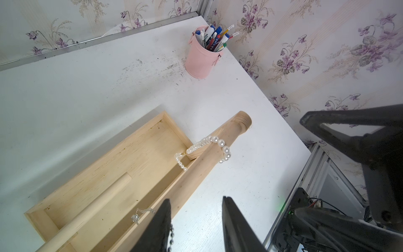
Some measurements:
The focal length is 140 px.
distance from camera to point (296, 139) (metres) = 0.555
point (281, 87) to point (223, 216) depth separation (metres) = 0.496
point (318, 96) range from camera (metres) = 0.509
distance from camera to point (276, 82) (metres) = 0.588
point (190, 125) distance from lens (metres) = 0.427
